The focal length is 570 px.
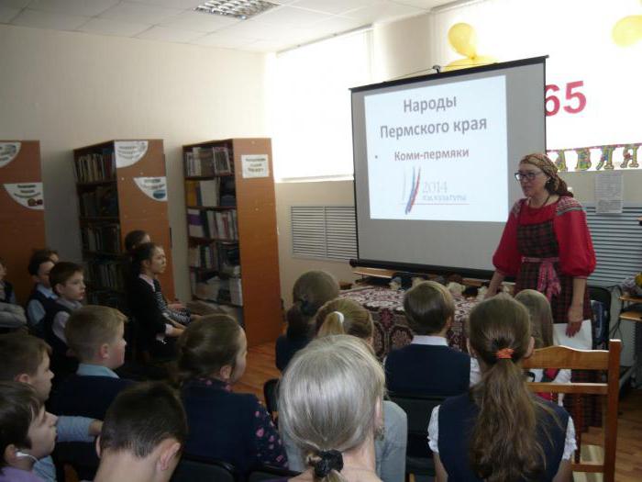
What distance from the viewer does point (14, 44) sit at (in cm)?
515

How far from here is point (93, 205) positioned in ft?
18.1

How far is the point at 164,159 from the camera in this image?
18.2ft

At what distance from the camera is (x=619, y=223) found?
3.79m

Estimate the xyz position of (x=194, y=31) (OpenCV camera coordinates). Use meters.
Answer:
(-1.24, -2.06, 5.59)

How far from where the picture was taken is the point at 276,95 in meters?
6.71

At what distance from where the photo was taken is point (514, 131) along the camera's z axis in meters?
3.63

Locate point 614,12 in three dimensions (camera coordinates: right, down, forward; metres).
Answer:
(2.00, -1.55, 3.86)

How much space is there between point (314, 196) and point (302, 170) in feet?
1.50

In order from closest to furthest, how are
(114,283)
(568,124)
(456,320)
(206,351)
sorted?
(206,351) → (456,320) → (568,124) → (114,283)

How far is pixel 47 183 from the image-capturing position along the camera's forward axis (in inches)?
216

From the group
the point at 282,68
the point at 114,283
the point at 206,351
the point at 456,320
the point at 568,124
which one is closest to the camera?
the point at 206,351

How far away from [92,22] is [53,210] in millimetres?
1815

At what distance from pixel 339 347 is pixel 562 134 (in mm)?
3700

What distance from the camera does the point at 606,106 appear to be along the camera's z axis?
12.9 ft

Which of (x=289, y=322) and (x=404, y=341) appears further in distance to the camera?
(x=404, y=341)

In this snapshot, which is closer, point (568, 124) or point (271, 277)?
point (568, 124)

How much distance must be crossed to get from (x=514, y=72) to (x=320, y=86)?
2857mm

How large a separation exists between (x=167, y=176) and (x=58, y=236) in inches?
48.6

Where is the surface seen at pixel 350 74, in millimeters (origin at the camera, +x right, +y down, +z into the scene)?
(302, -1683, 5762)

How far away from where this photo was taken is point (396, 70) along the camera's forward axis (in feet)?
17.2

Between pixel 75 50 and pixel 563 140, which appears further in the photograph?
pixel 75 50

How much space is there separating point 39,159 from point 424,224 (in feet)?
11.1
